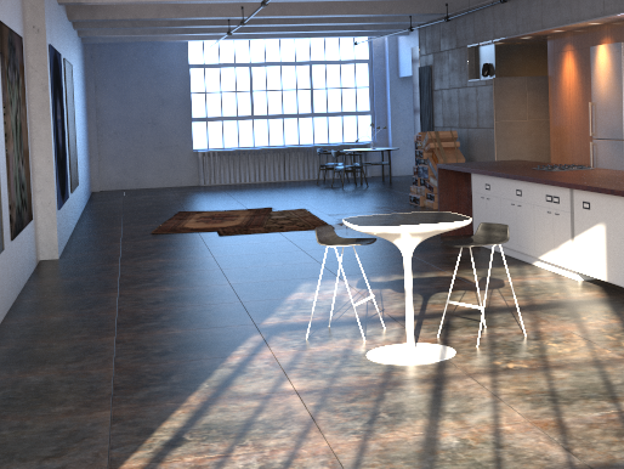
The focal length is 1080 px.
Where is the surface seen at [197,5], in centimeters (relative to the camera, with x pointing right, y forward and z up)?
(-205, 1917, 409)

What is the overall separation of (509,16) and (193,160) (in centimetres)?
1246

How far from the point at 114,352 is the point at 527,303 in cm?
346

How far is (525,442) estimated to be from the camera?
5437 millimetres

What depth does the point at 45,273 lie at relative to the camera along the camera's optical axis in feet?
40.7

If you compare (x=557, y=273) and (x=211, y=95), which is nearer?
(x=557, y=273)

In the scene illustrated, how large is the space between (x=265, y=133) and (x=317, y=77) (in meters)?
1.95

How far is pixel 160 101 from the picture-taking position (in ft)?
86.9

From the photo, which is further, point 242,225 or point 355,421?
point 242,225

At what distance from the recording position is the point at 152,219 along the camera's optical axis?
1844cm

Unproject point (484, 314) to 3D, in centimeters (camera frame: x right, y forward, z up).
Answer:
(142, 879, -65)

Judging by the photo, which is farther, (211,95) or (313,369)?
(211,95)

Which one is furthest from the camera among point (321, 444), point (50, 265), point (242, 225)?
point (242, 225)

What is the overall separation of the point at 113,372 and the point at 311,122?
66.3ft

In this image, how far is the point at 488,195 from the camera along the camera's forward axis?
490 inches

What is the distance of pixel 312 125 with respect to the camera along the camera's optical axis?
27.3 metres

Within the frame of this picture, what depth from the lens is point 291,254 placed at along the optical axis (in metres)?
13.1

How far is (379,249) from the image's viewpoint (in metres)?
13.1

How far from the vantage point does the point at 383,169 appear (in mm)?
25475

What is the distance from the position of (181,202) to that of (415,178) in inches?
204

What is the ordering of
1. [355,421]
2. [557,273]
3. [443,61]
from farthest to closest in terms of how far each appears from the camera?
[443,61] → [557,273] → [355,421]

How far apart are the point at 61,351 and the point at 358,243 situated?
92.7 inches

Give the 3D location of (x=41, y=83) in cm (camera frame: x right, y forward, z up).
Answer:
(-333, 1345, 187)
